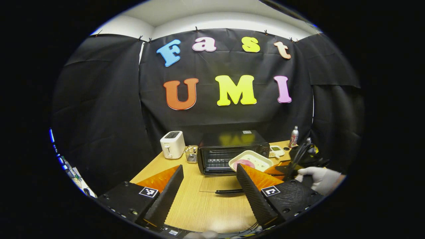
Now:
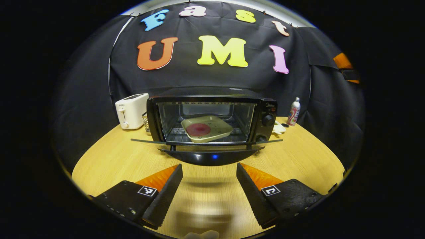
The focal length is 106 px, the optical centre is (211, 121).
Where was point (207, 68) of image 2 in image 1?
[224, 107]
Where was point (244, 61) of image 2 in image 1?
[253, 99]
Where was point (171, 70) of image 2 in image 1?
[196, 110]
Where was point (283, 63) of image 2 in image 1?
[286, 93]
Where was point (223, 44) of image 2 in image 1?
[236, 84]
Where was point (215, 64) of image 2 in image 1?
[231, 104]
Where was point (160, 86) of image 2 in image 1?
[189, 124]
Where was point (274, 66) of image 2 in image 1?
[278, 98]
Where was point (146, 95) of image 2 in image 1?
[181, 133]
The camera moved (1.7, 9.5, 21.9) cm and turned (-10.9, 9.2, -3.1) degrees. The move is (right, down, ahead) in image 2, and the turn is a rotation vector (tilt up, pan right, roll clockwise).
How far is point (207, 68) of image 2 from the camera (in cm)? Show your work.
In image 1: (224, 107)
Lens distortion: too large to triangulate
Depth ≈ 55.3 cm
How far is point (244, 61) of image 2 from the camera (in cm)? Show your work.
In image 1: (253, 99)
Lens distortion: too large to triangulate
Depth ≈ 55.2 cm
